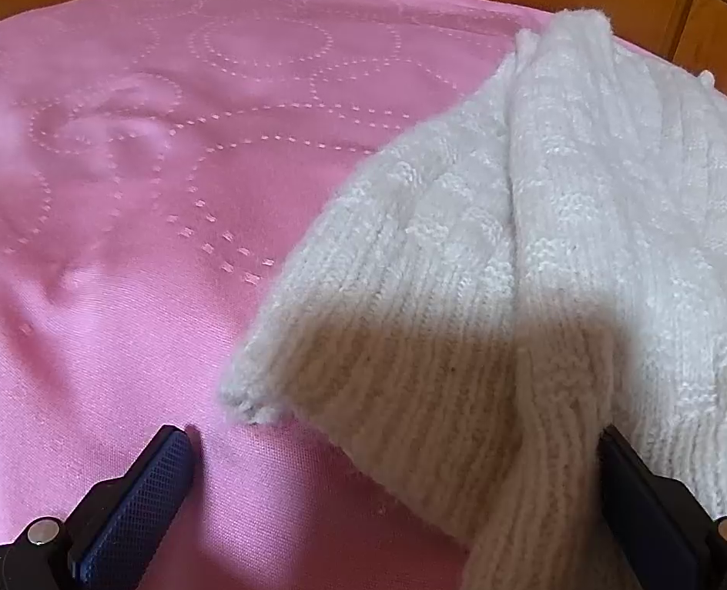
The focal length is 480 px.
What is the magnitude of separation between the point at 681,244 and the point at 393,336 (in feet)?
0.388

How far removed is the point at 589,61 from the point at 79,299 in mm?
289

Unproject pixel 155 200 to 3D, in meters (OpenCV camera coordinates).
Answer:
(-0.081, -0.037, 0.170)

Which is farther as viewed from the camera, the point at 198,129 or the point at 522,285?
the point at 198,129

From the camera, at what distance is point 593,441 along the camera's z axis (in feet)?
0.316

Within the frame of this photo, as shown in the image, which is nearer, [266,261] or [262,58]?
[266,261]

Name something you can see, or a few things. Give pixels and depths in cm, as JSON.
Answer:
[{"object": "cream knit sweater", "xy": [659, 279], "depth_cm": 13.2}, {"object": "pink bedspread", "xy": [44, 248], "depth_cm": 14.6}]

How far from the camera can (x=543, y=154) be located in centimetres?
16.4

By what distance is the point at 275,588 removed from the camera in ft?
0.290

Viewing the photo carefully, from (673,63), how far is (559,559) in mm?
622

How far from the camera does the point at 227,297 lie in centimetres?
13.7

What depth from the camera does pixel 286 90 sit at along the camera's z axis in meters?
0.258

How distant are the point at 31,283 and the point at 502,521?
159 mm

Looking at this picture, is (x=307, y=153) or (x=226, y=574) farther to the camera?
(x=307, y=153)

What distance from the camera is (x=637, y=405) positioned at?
0.106m

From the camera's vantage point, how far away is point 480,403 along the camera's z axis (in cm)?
11.1

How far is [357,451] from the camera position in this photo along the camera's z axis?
0.337ft

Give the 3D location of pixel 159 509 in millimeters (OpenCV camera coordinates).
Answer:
(-44, 45, 88)
